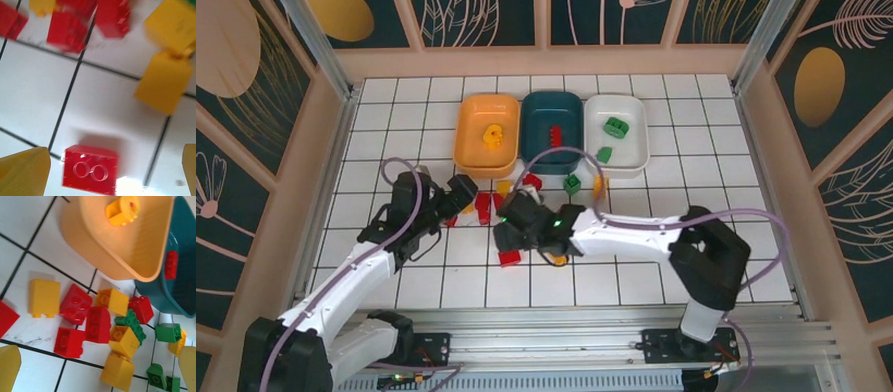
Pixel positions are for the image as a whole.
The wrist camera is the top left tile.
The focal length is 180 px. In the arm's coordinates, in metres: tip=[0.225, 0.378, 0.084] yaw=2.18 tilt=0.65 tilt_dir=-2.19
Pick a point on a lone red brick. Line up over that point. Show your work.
Lone red brick: at (91, 169)
Spot straight below the gripper: (134, 138)
Offset right in the image: about -0.035 m
Offset up in the image: about -0.023 m
Image right, in the arm's axes = (cos(yaw), sin(yaw)) = (cos(2.18), sin(2.18)) = (-0.572, 0.820)
Image up, in the arm's axes = (-sin(yaw), cos(yaw)) = (-0.820, -0.572)
Move = offset right * image right + offset up * image up = -0.035 * (-0.572, 0.820) + (-0.023) * (-0.820, -0.572) = (0.039, -0.016) m
Goal = tip + move = (0.225, 0.378) + (0.039, -0.016) = (0.264, 0.362) m
Length of the move = sqrt(0.039^2 + (-0.016)^2) = 0.042 m
Lined up before moving (within 0.02 m)? 0.042 >= 0.02, so no
